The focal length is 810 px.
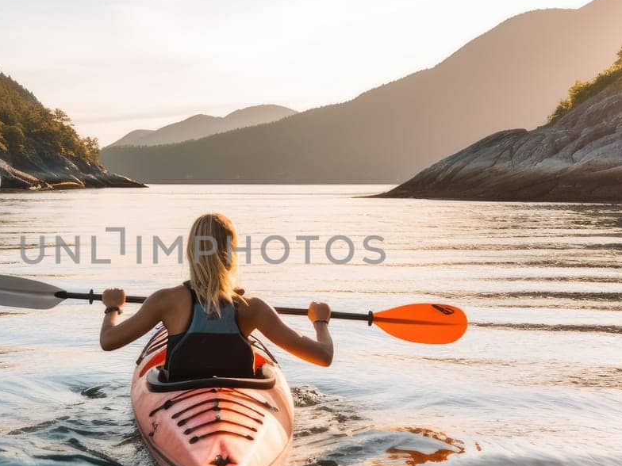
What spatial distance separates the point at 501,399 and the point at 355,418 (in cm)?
170

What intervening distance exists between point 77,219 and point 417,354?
31.8 metres

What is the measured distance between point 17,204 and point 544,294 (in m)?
47.6

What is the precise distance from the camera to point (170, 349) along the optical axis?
5.95 m

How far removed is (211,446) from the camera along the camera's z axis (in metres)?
4.87

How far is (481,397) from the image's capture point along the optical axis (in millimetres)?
8658

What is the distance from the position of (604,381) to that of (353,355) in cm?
305

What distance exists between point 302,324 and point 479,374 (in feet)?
13.0

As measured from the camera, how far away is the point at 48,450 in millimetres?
6318

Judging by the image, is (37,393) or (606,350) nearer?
(37,393)

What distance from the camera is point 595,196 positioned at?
56533mm

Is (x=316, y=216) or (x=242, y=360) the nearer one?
(x=242, y=360)

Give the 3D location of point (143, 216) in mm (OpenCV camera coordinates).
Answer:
(-9350, -905, 44567)

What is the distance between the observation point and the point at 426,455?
6662 millimetres

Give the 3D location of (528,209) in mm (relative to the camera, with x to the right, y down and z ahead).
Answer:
(12016, -1285, 47746)

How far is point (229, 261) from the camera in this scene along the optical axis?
5889mm

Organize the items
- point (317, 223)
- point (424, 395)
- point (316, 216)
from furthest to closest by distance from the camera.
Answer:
point (316, 216) > point (317, 223) > point (424, 395)

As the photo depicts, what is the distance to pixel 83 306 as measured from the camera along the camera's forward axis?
48.1 ft

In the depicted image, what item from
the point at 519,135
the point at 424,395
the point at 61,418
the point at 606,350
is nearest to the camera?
the point at 61,418

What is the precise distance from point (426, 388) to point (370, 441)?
215 cm

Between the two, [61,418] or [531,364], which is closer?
[61,418]

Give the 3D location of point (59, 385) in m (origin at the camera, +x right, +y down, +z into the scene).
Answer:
(-2.73, 1.67, 8.57)

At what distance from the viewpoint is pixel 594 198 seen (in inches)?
2234
